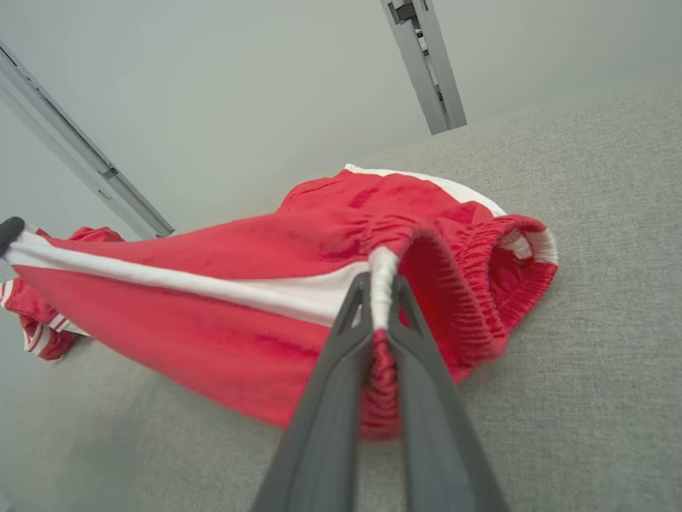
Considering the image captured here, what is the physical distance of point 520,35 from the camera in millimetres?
552

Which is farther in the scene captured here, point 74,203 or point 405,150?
point 74,203

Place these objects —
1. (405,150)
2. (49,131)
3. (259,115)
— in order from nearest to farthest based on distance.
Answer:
(405,150) < (259,115) < (49,131)

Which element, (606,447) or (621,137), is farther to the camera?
(621,137)

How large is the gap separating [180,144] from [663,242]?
3.477 feet

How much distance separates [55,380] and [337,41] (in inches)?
27.45

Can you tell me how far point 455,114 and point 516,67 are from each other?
0.442 feet

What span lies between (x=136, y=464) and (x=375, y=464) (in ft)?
0.659

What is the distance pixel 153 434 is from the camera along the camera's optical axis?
277 mm

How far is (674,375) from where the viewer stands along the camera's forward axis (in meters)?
0.129

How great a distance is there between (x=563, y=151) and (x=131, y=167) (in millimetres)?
1198

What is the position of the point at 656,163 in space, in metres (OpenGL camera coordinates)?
(0.202, 0.060, -0.205)

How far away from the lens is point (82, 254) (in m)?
0.213

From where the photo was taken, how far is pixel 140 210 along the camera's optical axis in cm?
116.5

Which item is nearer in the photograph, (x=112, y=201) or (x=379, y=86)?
(x=379, y=86)

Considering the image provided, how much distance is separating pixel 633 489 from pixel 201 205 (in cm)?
117.2

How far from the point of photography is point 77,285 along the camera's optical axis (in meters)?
0.212

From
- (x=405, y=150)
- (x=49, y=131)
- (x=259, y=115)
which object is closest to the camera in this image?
(x=405, y=150)

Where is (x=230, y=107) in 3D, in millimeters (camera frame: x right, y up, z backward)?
(-261, 355, -853)

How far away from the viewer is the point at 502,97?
2.059ft

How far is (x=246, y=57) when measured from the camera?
754 mm

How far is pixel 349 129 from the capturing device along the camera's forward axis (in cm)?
78.4

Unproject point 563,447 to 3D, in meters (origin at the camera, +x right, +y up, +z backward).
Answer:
(0.091, -0.079, -0.135)
